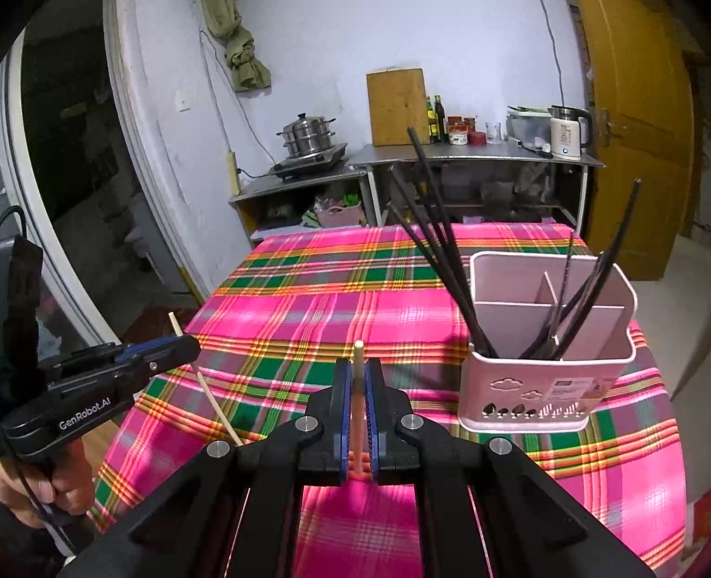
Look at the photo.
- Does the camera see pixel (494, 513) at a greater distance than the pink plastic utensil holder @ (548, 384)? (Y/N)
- N
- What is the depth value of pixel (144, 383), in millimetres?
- 125mm or so.
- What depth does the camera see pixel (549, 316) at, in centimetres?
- Approximately 19.1cm.
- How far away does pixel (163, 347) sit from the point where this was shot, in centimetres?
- The camera is 14.9cm from pixel (163, 347).
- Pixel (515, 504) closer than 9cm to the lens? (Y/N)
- Y
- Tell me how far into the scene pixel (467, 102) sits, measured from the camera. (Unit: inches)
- Roughly 47.7in from the viewpoint.
